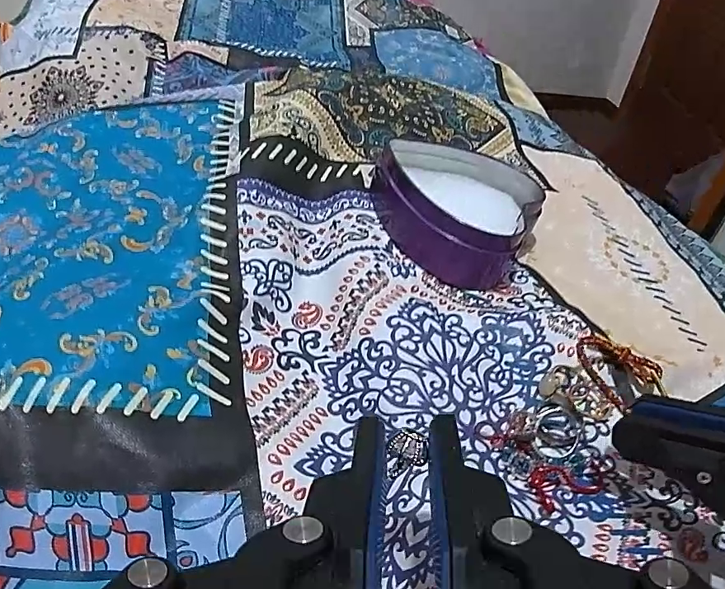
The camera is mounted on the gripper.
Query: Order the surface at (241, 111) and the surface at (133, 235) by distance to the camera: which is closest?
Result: The surface at (133, 235).
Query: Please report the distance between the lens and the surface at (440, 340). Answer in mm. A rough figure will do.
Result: Around 216 millimetres.
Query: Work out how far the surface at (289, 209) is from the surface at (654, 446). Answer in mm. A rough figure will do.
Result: Around 214 millimetres.
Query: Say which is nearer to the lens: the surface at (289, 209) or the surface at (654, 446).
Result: The surface at (654, 446).
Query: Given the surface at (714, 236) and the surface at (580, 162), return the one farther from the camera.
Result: The surface at (714, 236).
